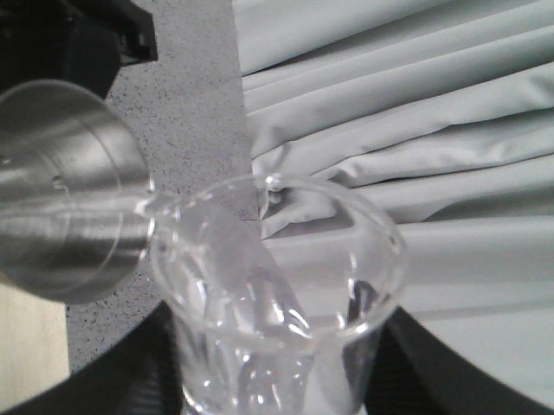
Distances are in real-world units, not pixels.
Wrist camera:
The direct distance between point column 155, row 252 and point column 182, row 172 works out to 13.9 inches.
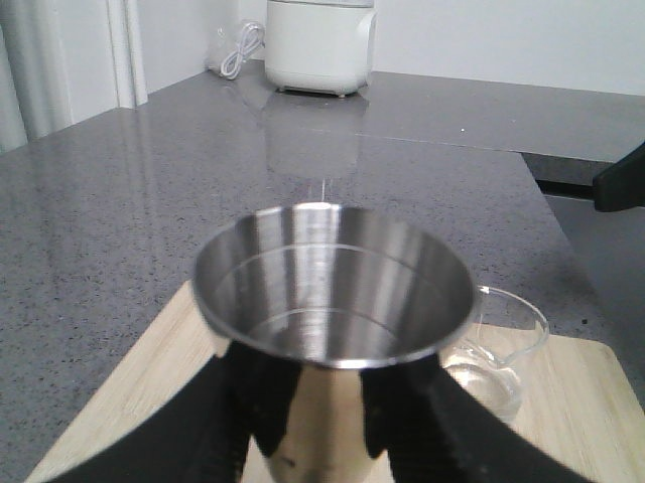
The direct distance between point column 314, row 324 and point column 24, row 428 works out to 8.4 inches.
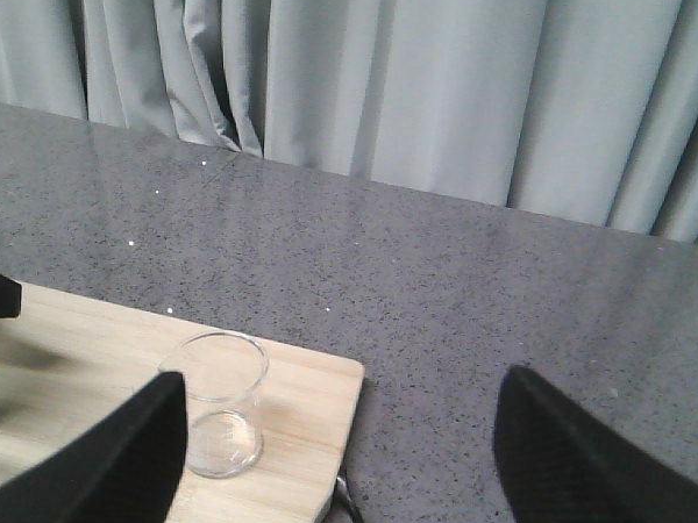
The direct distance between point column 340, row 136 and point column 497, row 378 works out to 14.5 inches.
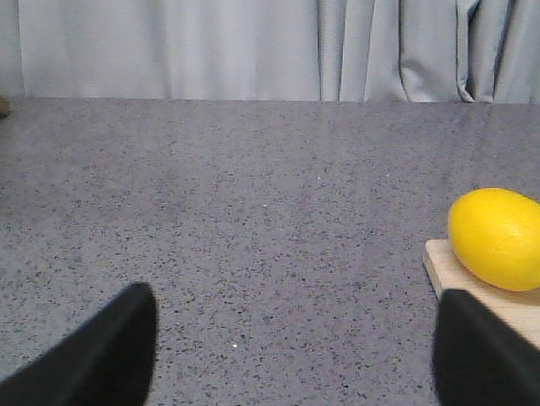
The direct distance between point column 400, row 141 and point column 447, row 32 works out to 6.3 inches.
